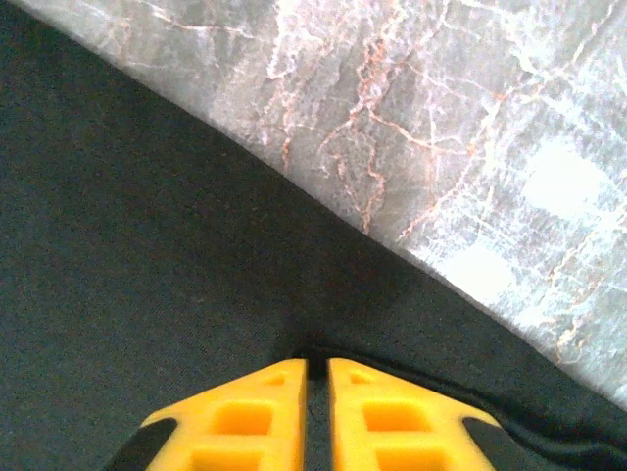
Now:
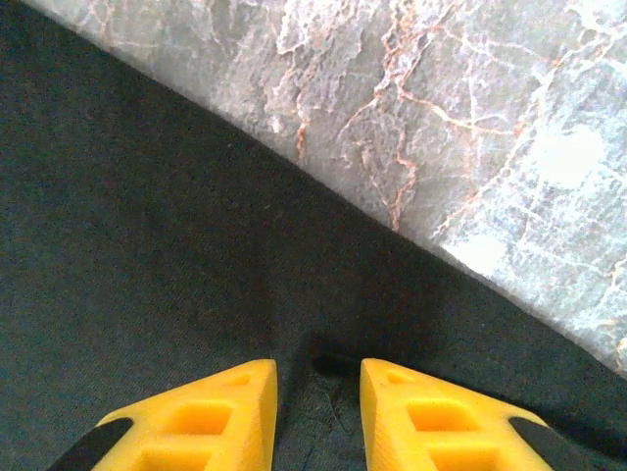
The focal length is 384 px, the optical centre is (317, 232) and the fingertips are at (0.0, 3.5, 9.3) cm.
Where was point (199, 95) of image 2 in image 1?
[200, 110]
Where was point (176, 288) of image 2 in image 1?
[171, 280]
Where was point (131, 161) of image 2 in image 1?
[139, 164]
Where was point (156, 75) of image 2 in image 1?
[163, 91]
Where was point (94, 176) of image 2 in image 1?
[105, 176]
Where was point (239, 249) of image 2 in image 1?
[229, 246]
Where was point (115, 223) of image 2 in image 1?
[120, 218]
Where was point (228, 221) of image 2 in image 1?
[220, 220]
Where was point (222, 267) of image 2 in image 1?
[213, 261]
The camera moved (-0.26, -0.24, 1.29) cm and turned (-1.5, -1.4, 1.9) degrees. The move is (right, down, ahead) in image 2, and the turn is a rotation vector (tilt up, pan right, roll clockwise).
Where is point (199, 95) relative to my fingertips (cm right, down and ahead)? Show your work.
Same point in image 1: (200, 110)
Lens distortion: small
Without the rotation = (200, 110) rotated by (1.5, 1.4, -1.9) degrees = (205, 104)
Disparity in y = 104 - 95 = 9 px, too small to triangulate
Depth ≈ 8.1 cm
Right of the camera = (x - centre x) × depth / focal length = (199 - 317) × 8.1 / 384 = -2.5 cm
Down from the camera = (y - centre y) × depth / focal length = (95 - 232) × 8.1 / 384 = -2.9 cm
Offset = (right, down, depth) - fingertips = (-2.5, -2.9, 8.1) - (0.0, 3.5, 9.3) = (-2.5, -6.4, -1.2) cm
Between the fingers? no
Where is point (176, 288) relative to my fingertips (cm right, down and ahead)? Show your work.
Same point in image 1: (171, 280)
Lens distortion: small
Without the rotation = (171, 280) rotated by (1.5, 1.4, -1.9) degrees = (184, 274)
Disparity in y = 274 - 288 = -14 px
Pixels from centre = 274 - 232 = 42 px
Depth = (focal length × move down - pixels from centre × move ahead) / disparity = (384 × (-0.24) - 42 × 1.29) / (-14) = (-92.16 - 54.18) / (-14) = -146.34 / (-14) = 10.5 cm
Right of the camera = (x - centre x) × depth / focal length = (176 - 317) × 10.5 / 384 = -3.9 cm
Down from the camera = (y - centre y) × depth / focal length = (288 - 232) × 10.5 / 384 = 1.5 cm
Offset = (right, down, depth) - fingertips = (-3.9, 1.5, 10.5) - (0.0, 3.5, 9.3) = (-3.9, -2.0, 1.2) cm
Between the fingers? no
